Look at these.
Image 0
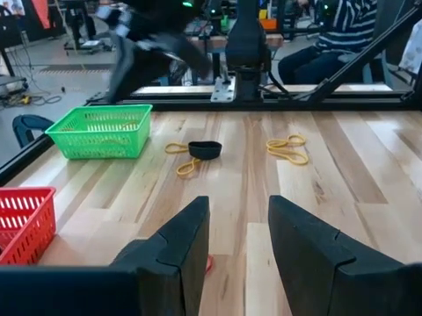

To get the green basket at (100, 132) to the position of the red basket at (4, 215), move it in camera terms 3 in to the left, 4 in down and 4 in back.
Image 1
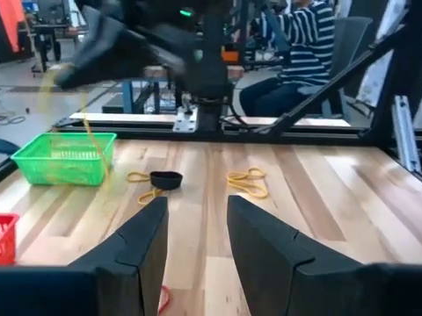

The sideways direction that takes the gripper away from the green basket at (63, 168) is right.
